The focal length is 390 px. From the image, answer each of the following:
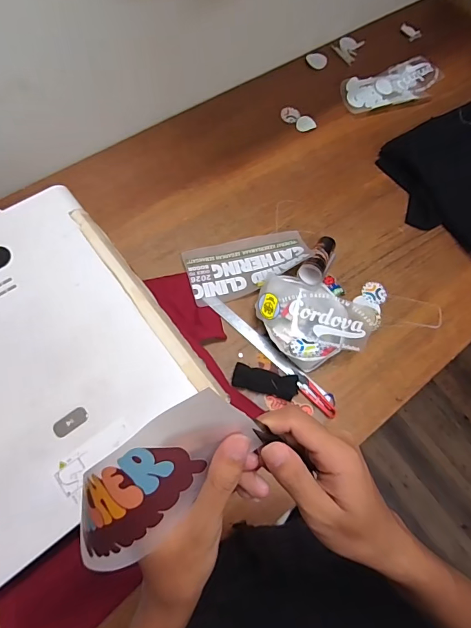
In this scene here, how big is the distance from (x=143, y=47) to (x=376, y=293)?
79.6 centimetres

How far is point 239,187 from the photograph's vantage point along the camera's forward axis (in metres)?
0.960

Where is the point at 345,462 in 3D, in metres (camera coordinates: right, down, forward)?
(0.071, 0.096, 0.251)

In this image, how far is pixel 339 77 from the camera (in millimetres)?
1141

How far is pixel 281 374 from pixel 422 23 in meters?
1.272

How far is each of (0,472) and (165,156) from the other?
78.4 centimetres

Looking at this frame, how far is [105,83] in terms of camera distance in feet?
3.067

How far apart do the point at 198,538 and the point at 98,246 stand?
54.4 centimetres

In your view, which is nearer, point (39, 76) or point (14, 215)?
point (14, 215)

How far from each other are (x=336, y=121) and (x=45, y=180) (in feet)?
2.569

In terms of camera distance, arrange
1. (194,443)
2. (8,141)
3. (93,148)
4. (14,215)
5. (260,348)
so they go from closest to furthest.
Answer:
(194,443)
(14,215)
(260,348)
(8,141)
(93,148)

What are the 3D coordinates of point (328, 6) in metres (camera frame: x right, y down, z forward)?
(0.270, -0.896, 1.131)

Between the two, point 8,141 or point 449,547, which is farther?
point 449,547

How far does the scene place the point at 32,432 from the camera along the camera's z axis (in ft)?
1.802

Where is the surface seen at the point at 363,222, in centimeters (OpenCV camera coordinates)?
(31.4, -22.6, 95.5)

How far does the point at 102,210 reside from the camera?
912mm

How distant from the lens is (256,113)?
106.2 centimetres

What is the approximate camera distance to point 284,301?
2.695ft

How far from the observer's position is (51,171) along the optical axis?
0.983m

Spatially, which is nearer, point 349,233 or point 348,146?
point 349,233

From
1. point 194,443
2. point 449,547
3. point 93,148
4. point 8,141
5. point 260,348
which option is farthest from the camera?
point 449,547

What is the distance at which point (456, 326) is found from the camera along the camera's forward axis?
87.0cm

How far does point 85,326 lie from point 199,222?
417 mm
